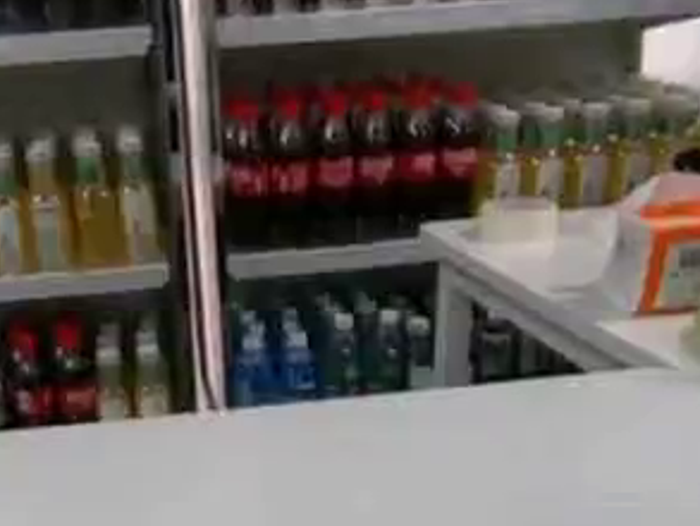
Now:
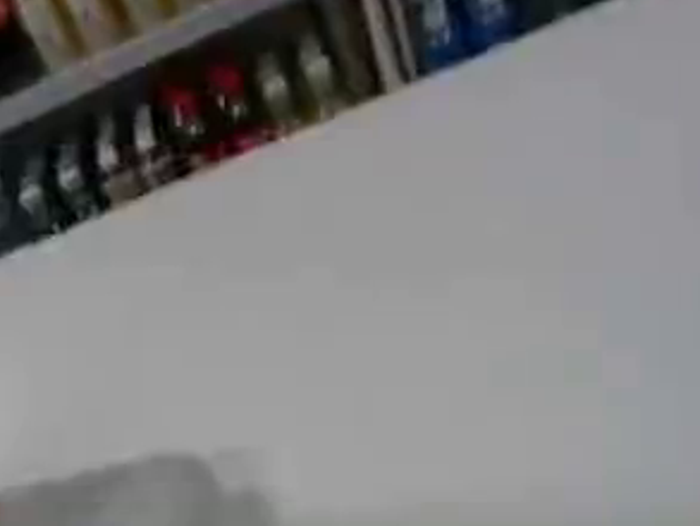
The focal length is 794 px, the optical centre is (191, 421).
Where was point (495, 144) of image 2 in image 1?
[184, 491]
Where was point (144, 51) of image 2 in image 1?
[2, 291]
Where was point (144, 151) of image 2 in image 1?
out of view
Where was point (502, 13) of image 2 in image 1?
[306, 357]
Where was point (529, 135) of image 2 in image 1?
[210, 491]
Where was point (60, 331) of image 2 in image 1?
out of view
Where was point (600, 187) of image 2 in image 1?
out of view
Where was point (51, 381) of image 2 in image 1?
out of view
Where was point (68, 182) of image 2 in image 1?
out of view
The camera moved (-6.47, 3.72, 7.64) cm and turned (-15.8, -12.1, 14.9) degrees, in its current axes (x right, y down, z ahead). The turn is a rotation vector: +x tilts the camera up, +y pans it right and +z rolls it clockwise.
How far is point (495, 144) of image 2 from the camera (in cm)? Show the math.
Match in image 1: (184, 491)
Lens distortion: small
Corrected for the turn = (184, 491) rotated by (15.8, 12.1, -14.9) degrees = (344, 248)
Disparity in x = 344 - 495 = -151 px
Pixels from centre = 344 - 191 = 153 px
Depth = (focal length × move right - pixels from centre × move ahead) / disparity = (794 × (-6.47) - 153 × 7.64) / (-151) = (-5137.18 - 1168.92) / (-151) = -6306.1 / (-151) = 41.8 cm
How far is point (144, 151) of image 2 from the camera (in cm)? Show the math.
Match in image 1: out of view, so can't triangulate
Depth by eye ≈ 126.7 cm
